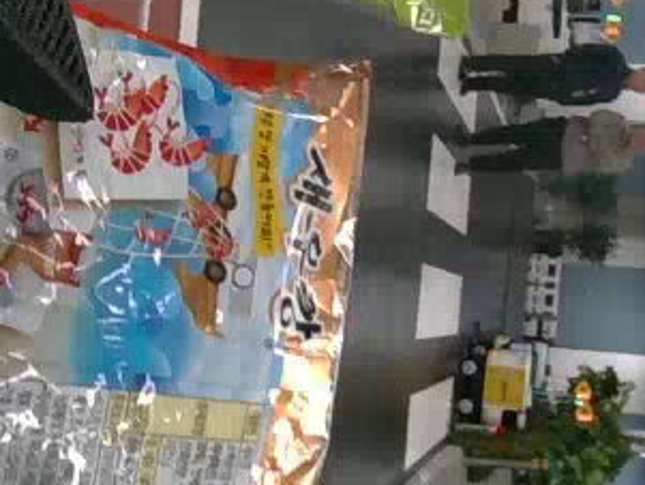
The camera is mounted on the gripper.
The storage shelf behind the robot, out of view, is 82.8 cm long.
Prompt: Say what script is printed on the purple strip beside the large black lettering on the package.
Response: The strip is yellow, with Korean text

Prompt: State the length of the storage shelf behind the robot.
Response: The storage shelf is 82.8 cm long.

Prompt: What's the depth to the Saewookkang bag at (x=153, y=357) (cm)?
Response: 21.6

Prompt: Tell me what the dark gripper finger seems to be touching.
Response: It appears to be touching the shiny snack bag

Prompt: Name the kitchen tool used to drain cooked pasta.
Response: A colander

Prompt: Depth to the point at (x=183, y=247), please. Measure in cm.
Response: 21.9

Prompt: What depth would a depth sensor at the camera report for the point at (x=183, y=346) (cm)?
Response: 21.9

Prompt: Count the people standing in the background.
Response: Two people

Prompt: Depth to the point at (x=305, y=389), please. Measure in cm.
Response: 23.7

